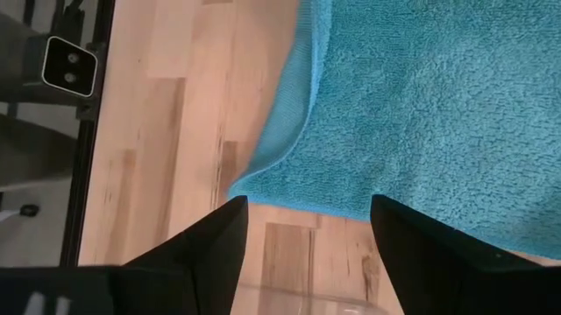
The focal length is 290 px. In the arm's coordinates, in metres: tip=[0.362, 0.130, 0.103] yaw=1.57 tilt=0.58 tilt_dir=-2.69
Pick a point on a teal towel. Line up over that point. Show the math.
Teal towel: pixel (415, 115)
Going straight down, the gripper lands at: (341, 204)
Gap right in the image ≈ 0.056 m
Gap up in the image ≈ 0.064 m
Image right, in the arm's axes = (cos(yaw), sin(yaw)) = (cos(1.57), sin(1.57)) = (0.001, 1.000)
Image up, in the arm's axes = (-sin(yaw), cos(yaw)) = (-1.000, 0.001)
Move = gap right × image right + gap up × image up = 0.056 × (0.001, 1.000) + 0.064 × (-1.000, 0.001) = (-0.064, 0.056) m
Target = tip + move = (0.362, 0.130) + (-0.064, 0.056) = (0.298, 0.186) m
Distance to move = √((-0.064)² + 0.056²) = 0.085 m
Lined up before moving (within 0.02 m)? 0.085 ≥ 0.02, so no
